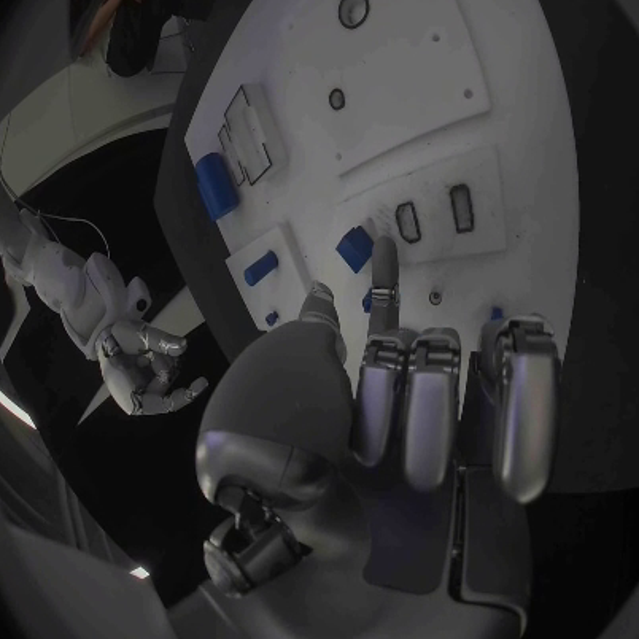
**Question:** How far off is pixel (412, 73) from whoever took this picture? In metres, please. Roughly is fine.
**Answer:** 0.08 metres.

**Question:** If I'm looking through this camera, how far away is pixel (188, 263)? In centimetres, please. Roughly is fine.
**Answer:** Pixel (188, 263) sits about 49 centimetres away.

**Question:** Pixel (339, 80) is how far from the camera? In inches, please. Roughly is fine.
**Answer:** Roughly 4 inches.

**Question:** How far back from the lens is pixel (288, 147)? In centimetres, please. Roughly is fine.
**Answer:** Roughly 17 centimetres.

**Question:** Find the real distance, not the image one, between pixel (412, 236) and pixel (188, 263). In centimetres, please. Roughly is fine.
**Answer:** I get 54 centimetres.

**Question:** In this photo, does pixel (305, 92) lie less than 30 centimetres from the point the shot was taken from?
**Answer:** yes

